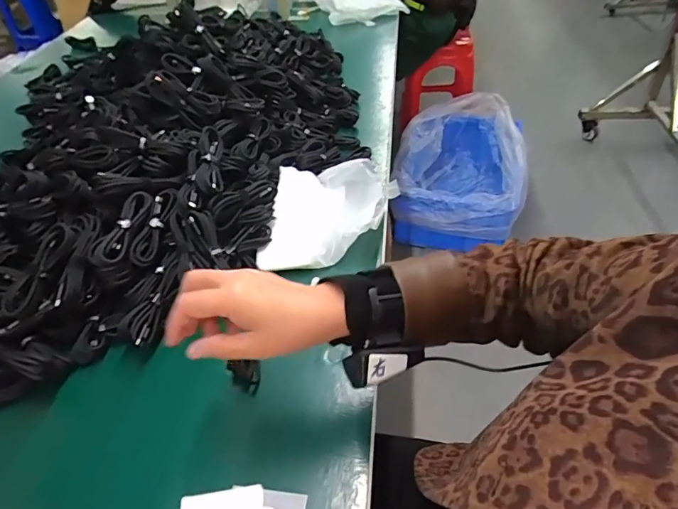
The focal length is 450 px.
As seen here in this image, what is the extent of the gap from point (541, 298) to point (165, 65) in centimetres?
66.8

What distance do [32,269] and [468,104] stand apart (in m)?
1.697

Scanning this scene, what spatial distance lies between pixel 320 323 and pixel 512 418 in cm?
15.2

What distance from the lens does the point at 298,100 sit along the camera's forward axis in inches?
32.34

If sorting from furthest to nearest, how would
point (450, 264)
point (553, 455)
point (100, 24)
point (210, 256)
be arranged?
point (100, 24)
point (210, 256)
point (450, 264)
point (553, 455)

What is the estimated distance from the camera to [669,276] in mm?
236

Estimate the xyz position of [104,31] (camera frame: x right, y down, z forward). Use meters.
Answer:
(-0.736, -0.698, 1.397)

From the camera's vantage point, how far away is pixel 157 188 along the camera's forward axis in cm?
56.7

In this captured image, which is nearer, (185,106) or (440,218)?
(185,106)

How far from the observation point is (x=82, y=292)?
1.703 feet

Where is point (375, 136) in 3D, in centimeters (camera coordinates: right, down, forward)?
(6.6, -21.3, 80.7)

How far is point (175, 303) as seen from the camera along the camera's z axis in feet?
1.143

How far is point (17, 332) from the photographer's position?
0.486m

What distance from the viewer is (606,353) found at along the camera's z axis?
0.873 feet

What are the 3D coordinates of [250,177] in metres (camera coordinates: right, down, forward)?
(-0.126, -0.110, 0.634)

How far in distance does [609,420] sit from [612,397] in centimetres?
1.2

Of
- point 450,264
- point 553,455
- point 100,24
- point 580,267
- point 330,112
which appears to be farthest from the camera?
point 100,24

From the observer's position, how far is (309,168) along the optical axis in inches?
27.50

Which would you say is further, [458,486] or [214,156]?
[214,156]

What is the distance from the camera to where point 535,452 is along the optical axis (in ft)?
0.825

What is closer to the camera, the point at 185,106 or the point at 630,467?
the point at 630,467

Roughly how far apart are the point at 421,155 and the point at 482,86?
99.0 cm

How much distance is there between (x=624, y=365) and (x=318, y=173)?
51.9 centimetres
